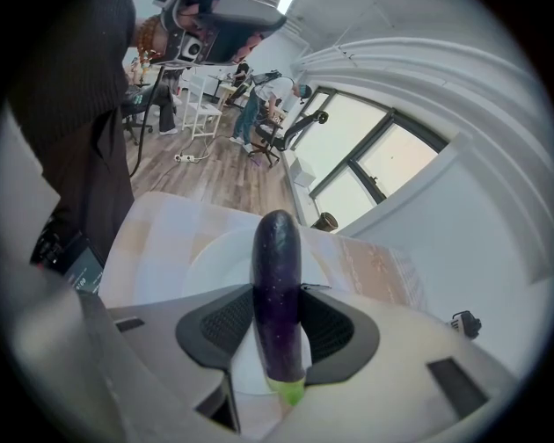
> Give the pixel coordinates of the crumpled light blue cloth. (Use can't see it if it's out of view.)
can't see it
